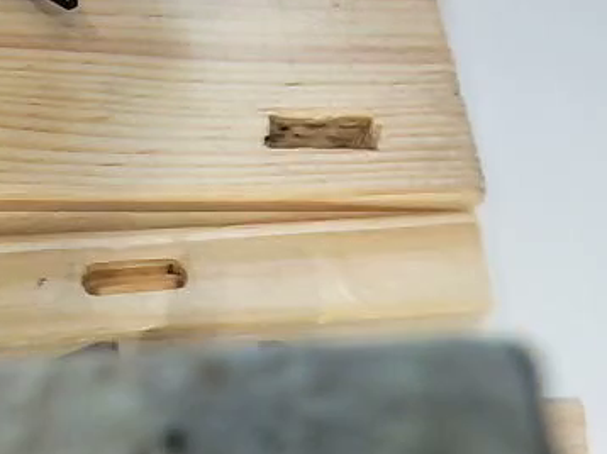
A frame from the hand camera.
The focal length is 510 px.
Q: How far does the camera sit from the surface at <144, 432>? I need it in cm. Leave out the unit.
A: 5.8
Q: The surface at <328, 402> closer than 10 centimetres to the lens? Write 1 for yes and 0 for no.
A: 1
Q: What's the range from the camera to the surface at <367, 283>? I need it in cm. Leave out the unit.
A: 13.8
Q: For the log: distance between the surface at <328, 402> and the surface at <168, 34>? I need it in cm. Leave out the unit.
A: 13.6
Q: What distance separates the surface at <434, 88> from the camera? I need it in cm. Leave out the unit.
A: 17.1
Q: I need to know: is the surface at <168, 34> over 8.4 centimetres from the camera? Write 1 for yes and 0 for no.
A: 1
